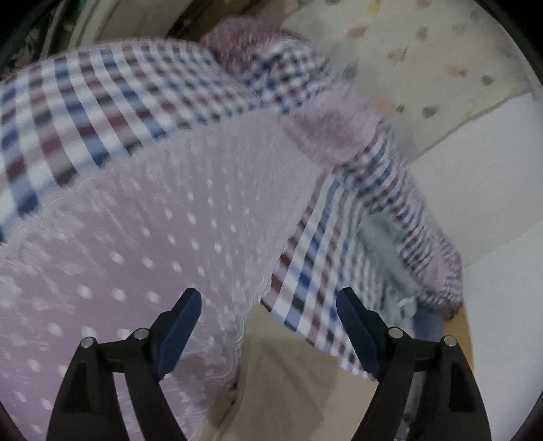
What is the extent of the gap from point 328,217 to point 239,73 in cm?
47.0

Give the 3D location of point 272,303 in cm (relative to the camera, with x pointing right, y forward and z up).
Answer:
(0.6, 25.8, -8.8)

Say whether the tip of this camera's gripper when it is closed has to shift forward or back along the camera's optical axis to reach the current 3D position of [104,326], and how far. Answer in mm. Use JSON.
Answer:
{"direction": "back", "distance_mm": 25}

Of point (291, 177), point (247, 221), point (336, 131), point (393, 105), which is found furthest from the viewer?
point (393, 105)

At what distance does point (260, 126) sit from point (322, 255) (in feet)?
1.018

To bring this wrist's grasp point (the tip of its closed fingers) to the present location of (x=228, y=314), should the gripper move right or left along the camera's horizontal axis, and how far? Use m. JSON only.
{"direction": "left", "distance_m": 0.040}

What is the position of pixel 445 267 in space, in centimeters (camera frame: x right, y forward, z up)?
(99.2, 83.5, -17.9)

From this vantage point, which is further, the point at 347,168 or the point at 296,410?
the point at 347,168

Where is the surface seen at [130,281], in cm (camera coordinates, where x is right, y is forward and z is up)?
(-11.0, 13.8, -3.7)

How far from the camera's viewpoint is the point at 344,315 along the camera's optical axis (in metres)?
0.094

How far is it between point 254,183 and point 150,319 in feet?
0.839

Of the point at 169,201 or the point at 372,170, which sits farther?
the point at 372,170

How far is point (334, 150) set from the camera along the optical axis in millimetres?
594

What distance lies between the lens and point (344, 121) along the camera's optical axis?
21.30 inches

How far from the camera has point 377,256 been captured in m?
0.604

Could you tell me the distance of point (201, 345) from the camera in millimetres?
157

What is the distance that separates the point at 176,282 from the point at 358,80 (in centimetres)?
118.0

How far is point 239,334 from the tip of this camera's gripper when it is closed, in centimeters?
9.9

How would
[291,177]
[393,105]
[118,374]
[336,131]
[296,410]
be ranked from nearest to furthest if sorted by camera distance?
[118,374]
[296,410]
[291,177]
[336,131]
[393,105]

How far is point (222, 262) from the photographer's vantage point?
228 millimetres

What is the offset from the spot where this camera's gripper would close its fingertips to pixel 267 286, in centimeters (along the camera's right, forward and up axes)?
(0.0, 13.4, -3.2)

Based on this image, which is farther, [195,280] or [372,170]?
[372,170]

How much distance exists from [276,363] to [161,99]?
0.395 metres

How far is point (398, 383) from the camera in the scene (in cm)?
4.3

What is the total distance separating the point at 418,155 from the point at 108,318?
1.358m

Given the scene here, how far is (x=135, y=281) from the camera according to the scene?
0.141m

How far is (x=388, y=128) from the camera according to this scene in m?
0.688
